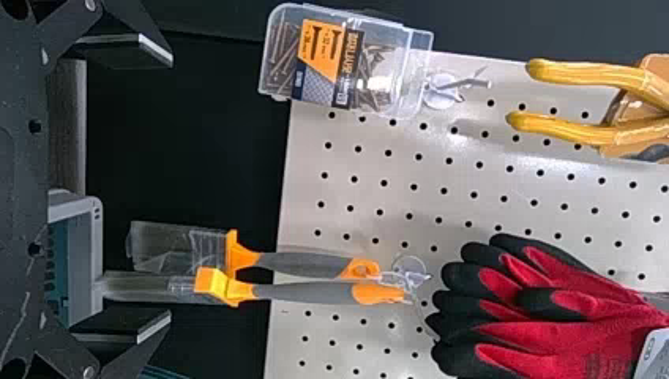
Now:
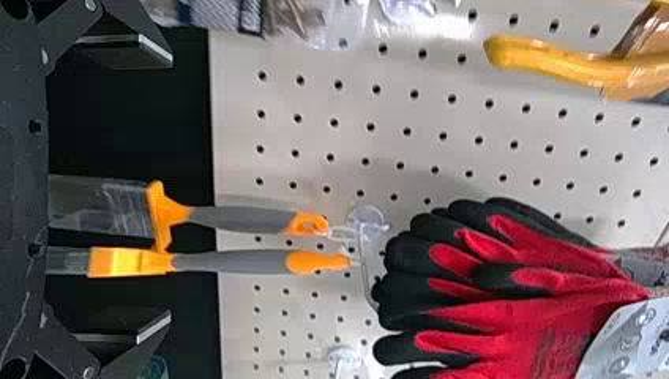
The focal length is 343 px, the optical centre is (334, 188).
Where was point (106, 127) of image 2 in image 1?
[192, 186]
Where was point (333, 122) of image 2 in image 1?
[383, 182]
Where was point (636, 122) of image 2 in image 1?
[633, 185]
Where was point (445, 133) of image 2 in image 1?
[476, 192]
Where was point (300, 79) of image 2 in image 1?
[358, 148]
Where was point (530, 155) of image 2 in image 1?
[549, 212]
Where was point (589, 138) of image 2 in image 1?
[596, 197]
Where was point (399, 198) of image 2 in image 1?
[439, 249]
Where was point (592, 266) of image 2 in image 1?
[619, 295]
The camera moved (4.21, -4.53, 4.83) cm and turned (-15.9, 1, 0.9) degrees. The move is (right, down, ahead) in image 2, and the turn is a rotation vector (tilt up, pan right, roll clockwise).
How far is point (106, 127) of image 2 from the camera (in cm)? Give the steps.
Match in image 1: (192, 186)
Lens distortion: small
Corrected for the turn = (192, 186) rotated by (15.9, -1, -0.9) degrees = (178, 90)
Shift in x = 178 - 106 = 72 px
Pixels from centre = 178 - 334 = -156 px
Depth = (focal length · move right - pixels from centre · move ahead) / shift = (343 · 4.21 - (-156) · 4.83) / 72 = (1444.03 - (-753.48)) / 72 = 2197.51 / 72 = 30.5 cm
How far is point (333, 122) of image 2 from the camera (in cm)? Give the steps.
Match in image 1: (383, 182)
Lens distortion: small
Corrected for the turn = (383, 182) rotated by (15.9, -1, -0.9) degrees = (378, 83)
Shift in x = 378 - 333 = 45 px
Pixels from centre = 378 - 334 = 44 px
Depth = (focal length · move right - pixels from centre · move ahead) / shift = (343 · 4.21 - 44 · 4.83) / 45 = (1444.03 - 212.52) / 45 = 1231.51 / 45 = 27.4 cm
